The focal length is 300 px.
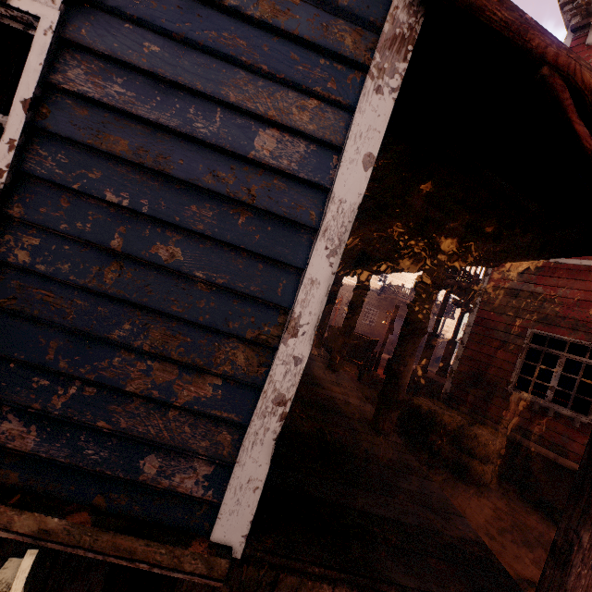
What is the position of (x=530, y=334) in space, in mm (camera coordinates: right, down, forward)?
(5372, 879, 6781)

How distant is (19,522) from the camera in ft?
4.41

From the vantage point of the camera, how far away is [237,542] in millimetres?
1515

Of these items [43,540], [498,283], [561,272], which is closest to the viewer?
[43,540]

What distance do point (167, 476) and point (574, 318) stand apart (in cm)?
810

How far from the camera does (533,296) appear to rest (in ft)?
22.8

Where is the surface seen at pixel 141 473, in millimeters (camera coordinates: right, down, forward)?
(-770, 886, 1480)

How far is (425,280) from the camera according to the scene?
3812 millimetres

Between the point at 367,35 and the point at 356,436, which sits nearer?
the point at 367,35

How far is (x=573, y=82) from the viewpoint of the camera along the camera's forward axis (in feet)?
4.77

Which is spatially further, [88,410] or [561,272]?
[561,272]

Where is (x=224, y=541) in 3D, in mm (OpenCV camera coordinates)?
(-365, 1251, 1508)

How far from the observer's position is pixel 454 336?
12898 mm

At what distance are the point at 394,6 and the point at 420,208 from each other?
2.34 meters

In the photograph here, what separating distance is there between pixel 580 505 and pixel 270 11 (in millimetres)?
3046

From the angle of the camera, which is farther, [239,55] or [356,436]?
[356,436]

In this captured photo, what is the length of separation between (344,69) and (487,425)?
8.00m

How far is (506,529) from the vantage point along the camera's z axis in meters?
4.57

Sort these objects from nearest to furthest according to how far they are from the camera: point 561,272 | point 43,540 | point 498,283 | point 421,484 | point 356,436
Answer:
point 43,540 < point 421,484 < point 356,436 < point 561,272 < point 498,283

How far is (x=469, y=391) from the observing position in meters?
7.44

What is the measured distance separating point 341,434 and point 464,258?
103 inches

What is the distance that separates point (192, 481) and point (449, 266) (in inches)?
157

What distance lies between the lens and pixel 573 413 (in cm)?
588
